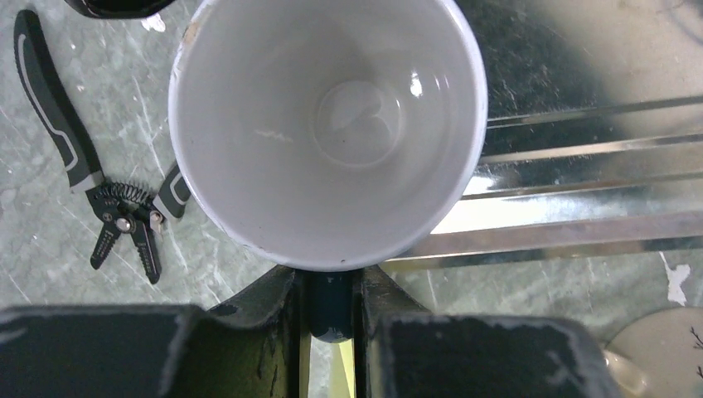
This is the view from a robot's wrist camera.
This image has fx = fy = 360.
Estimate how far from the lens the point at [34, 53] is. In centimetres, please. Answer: I'd say 19.7 centimetres.
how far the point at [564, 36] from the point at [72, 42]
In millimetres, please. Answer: 270 millimetres or so.
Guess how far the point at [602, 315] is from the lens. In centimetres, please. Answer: Approximately 24.7 centimetres.
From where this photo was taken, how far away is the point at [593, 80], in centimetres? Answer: Roughly 19.0 centimetres.
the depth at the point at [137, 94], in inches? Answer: Close to 8.3 inches.
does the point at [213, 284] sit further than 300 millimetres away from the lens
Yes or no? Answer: no
